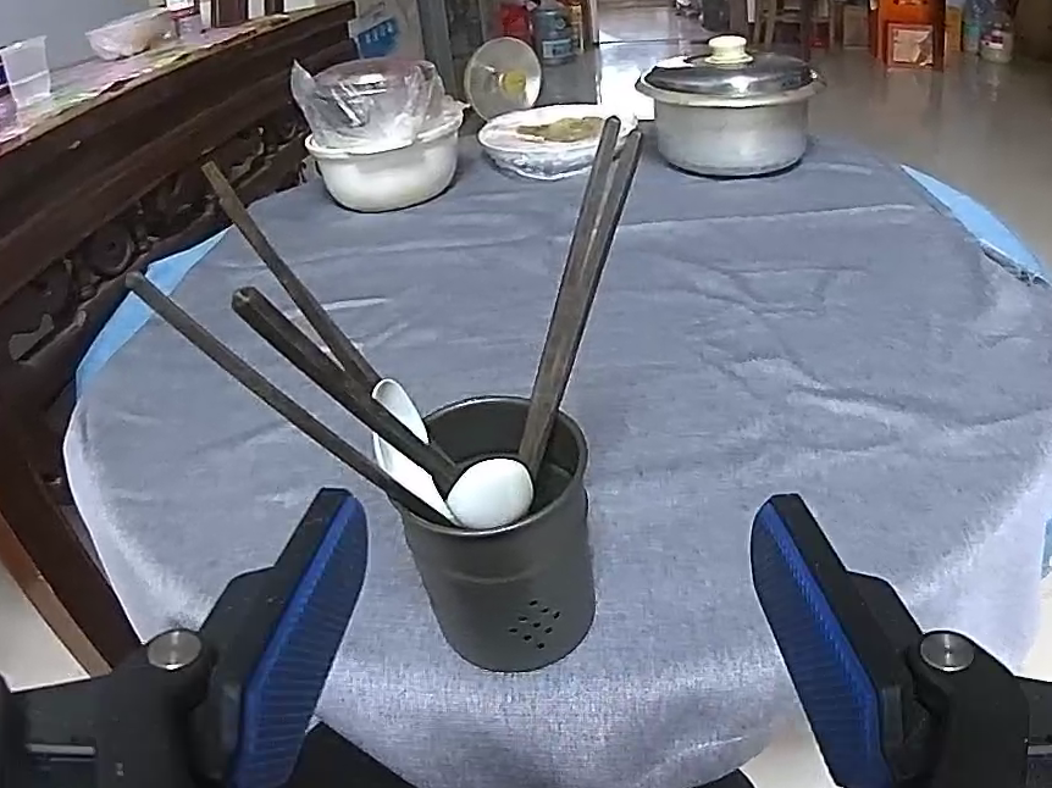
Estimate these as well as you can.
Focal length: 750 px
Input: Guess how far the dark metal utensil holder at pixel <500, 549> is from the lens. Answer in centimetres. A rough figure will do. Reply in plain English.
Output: That's 26 centimeters.
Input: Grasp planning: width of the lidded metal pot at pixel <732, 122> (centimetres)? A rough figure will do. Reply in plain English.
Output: Something like 19 centimeters.
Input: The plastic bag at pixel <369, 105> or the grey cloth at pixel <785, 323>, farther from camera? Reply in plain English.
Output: The plastic bag is the farther one.
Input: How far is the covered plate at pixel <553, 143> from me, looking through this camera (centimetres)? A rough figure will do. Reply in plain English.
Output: It's about 89 centimeters away.
